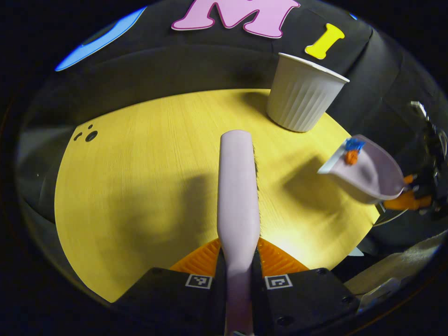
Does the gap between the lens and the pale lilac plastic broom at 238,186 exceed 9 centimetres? Yes.
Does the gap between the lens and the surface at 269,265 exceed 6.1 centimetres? Yes.
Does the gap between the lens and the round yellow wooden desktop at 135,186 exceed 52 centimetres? No.
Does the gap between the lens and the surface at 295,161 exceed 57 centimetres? No.
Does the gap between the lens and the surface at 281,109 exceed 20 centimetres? Yes.
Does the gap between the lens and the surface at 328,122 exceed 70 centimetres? No.
